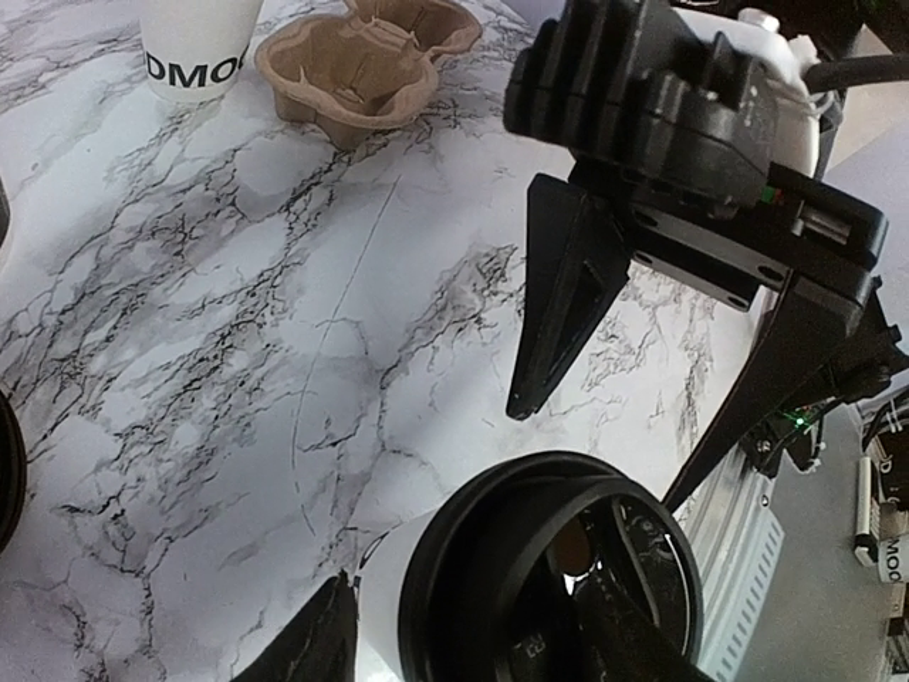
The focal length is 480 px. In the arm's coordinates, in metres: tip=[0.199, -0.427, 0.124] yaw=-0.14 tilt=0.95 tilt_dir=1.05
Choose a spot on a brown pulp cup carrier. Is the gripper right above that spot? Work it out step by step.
Brown pulp cup carrier: at (355, 74)
Where the gripper would land: (468, 600)
Error right in the picture ~ -0.030 m
Error up in the picture ~ 0.297 m
Picture right, in the arm's axes = (cos(yaw), sin(yaw)) = (cos(-0.14), sin(-0.14)) = (0.990, -0.140)
Picture up, in the arm's axes = (-sin(yaw), cos(yaw)) = (0.140, 0.990)
Move = error right * picture right + error up * picture up = -0.030 * (0.990, -0.140) + 0.297 * (0.140, 0.990) = (0.012, 0.298) m
New position = tip + move = (0.199, -0.427) + (0.012, 0.298) = (0.211, -0.129) m
Distance to move = sqrt(0.012**2 + 0.298**2) = 0.298 m
Lined up (within 0.02 m)? 0.298 >= 0.02, so no
